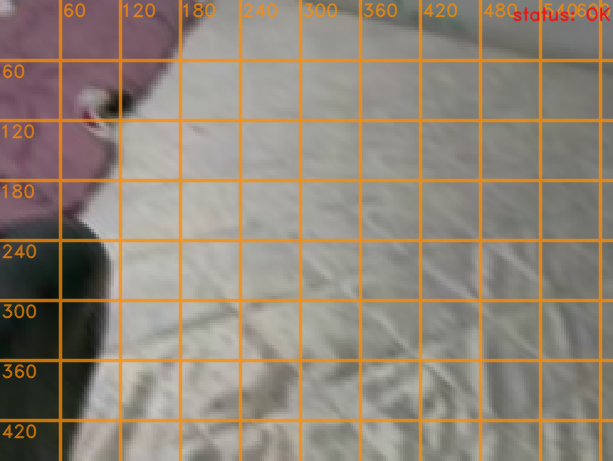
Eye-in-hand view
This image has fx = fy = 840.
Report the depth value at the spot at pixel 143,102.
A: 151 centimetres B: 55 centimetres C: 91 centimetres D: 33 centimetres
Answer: C: 91 centimetres
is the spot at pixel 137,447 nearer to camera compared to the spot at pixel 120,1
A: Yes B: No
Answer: A: Yes
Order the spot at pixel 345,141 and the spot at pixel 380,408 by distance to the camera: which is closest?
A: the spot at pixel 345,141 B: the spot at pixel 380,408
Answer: B: the spot at pixel 380,408
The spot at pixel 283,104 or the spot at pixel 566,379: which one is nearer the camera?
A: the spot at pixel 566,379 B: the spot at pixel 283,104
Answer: A: the spot at pixel 566,379
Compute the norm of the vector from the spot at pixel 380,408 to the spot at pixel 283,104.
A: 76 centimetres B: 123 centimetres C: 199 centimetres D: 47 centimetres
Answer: D: 47 centimetres
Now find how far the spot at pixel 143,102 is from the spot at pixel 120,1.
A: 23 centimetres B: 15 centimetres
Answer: A: 23 centimetres
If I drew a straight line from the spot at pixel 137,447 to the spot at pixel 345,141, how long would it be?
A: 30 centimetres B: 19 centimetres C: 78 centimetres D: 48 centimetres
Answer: D: 48 centimetres
